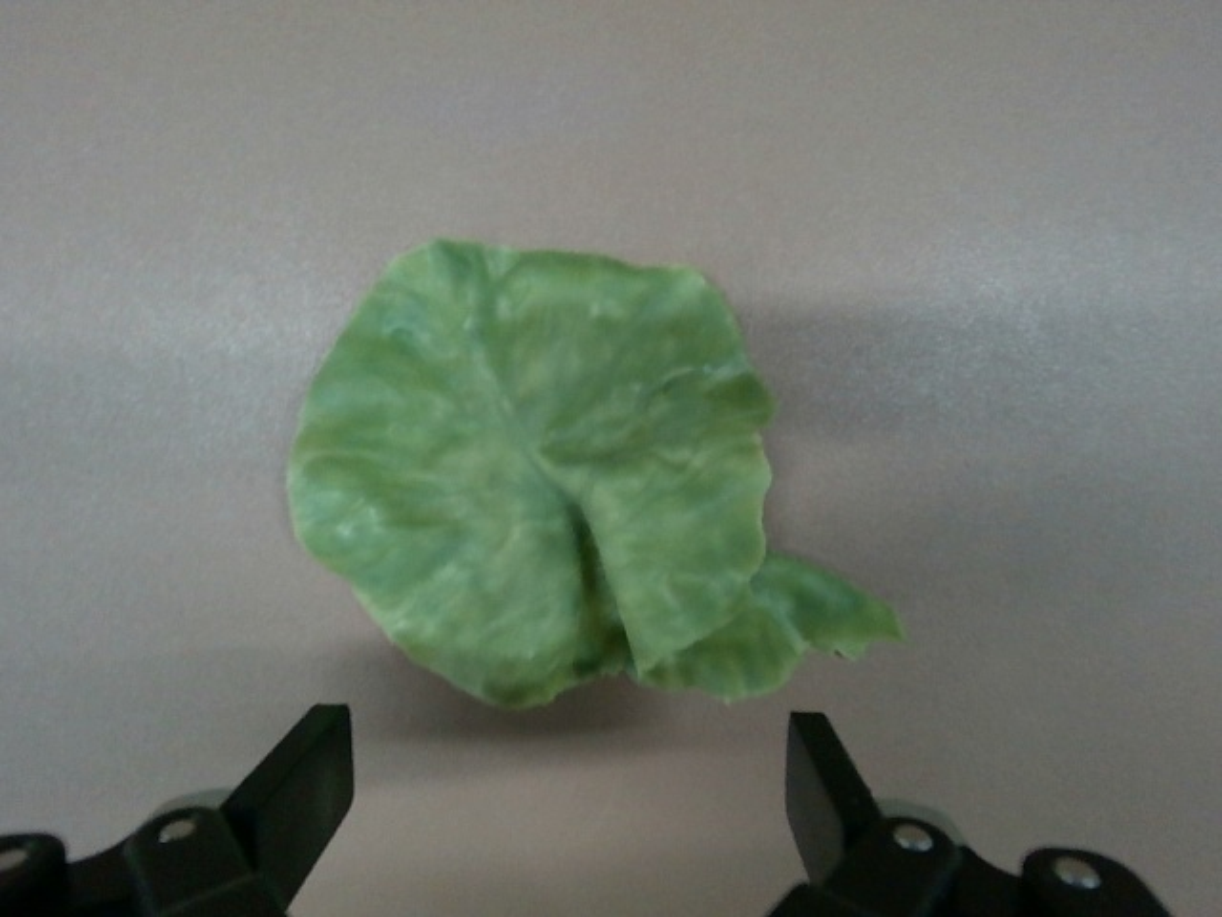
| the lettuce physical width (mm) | 110 |
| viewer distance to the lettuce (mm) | 174 |
